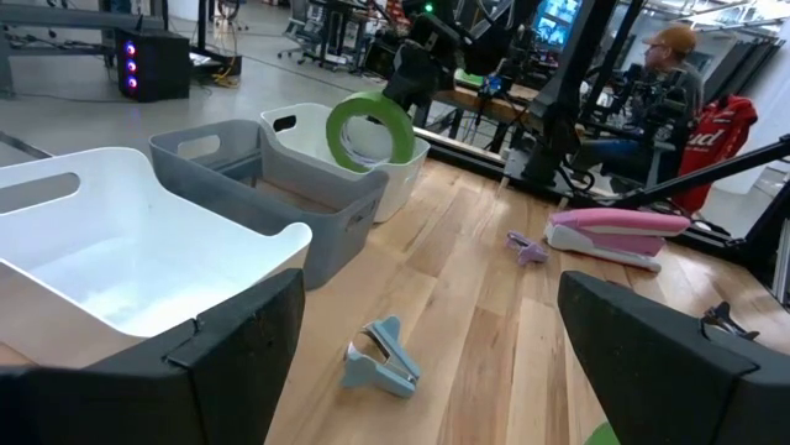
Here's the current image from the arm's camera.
Prompt: After a vertical cut through the gripper's center, which piece, right or left, should I keep to hold on to the bright green tape roll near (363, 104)?
(a) left (b) right
Response: a

Prompt: If someone denied that the pale blue stapler remover is farther from the camera than the bright green tape roll, would they be wrong or right?
(a) right (b) wrong
Response: a

Prompt: Which of the bright green tape roll or the pale blue stapler remover sits with a smaller gap to the image's lower border?
(a) the pale blue stapler remover (b) the bright green tape roll
Response: a

